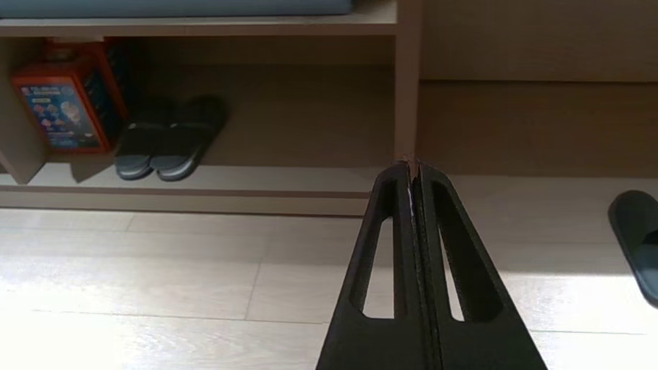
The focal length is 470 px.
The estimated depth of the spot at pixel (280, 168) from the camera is 1023 millimetres.
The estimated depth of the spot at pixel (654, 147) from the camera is 1055 millimetres.
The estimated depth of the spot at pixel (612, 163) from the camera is 1035 millimetres.
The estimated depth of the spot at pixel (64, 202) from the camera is 1081 millimetres.
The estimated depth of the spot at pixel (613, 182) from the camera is 992 millimetres.
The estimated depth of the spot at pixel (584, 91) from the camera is 1228 millimetres.
